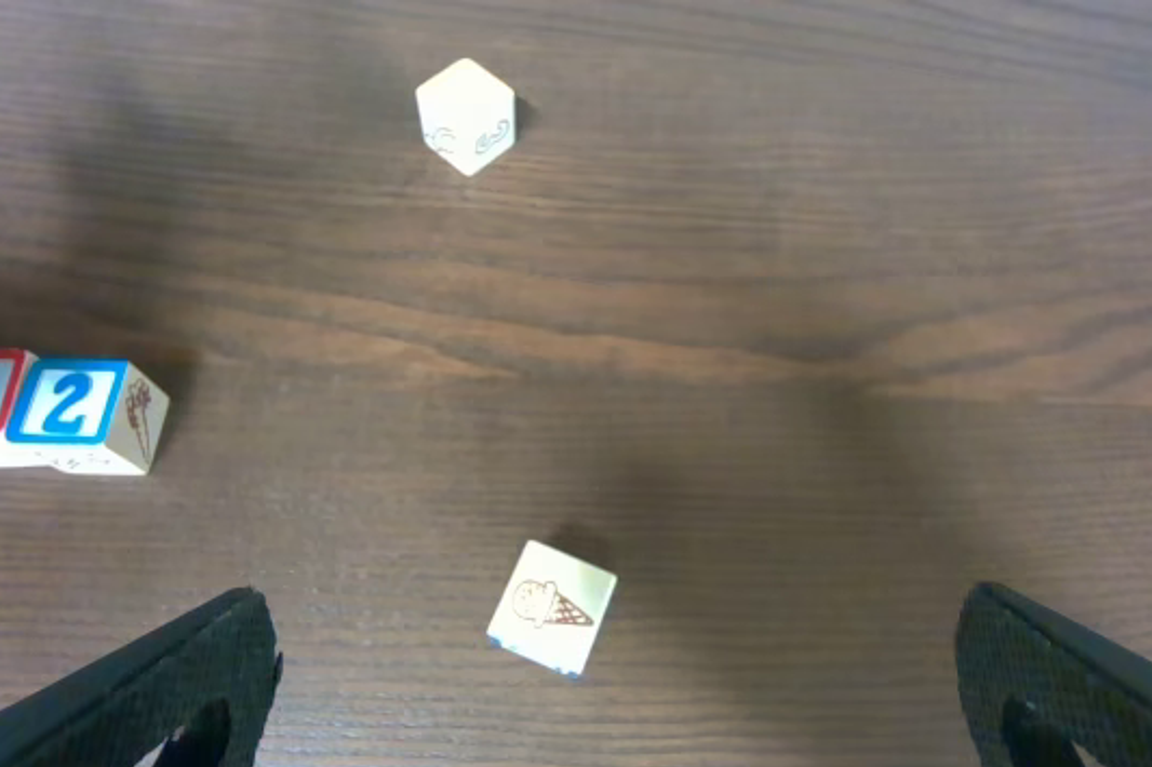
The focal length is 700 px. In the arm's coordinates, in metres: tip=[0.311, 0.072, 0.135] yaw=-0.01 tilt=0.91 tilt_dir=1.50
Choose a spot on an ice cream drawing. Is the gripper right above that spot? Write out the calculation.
Ice cream drawing: pixel (541, 606)
Spot straight below the gripper: (568, 704)
Offset right in the image ~ -0.010 m
Offset up in the image ~ 0.025 m
Image right, in the arm's axes = (cos(yaw), sin(yaw)) = (cos(-0.01), sin(-0.01)) = (1.000, -0.010)
Image up, in the arm's axes = (-sin(yaw), cos(yaw)) = (0.010, 1.000)
Move = offset right * image right + offset up * image up = -0.010 * (1.000, -0.010) + 0.025 * (0.010, 1.000) = (-0.010, 0.025) m
Goal = tip + move = (0.311, 0.072) + (-0.010, 0.025) = (0.301, 0.097) m
Distance to move = sqrt((-0.010)**2 + 0.025**2) = 0.027 m
Lined up (within 0.02 m)? 0.027 >= 0.02, so no
